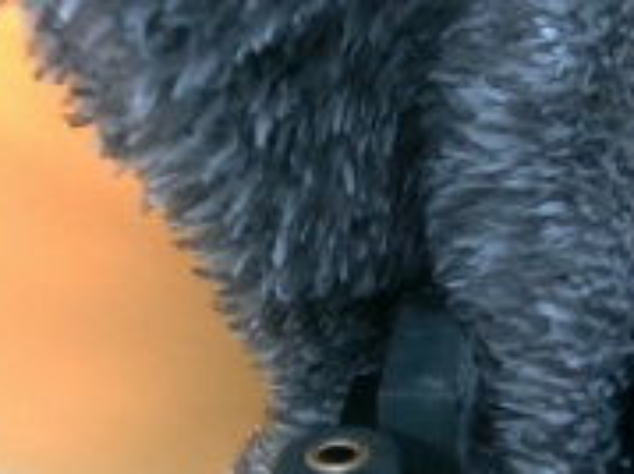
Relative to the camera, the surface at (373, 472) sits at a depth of 2.6 inches.
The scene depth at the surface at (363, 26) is 3.1 inches.
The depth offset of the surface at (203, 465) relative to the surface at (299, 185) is 4.5 inches.
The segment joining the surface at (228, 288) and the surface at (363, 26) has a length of 1.2 inches.
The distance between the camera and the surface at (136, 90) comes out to 2.9 inches.
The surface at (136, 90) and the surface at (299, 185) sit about 0.7 inches from each other.
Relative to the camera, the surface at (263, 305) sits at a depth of 3.4 inches.
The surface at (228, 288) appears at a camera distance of 3.4 inches.
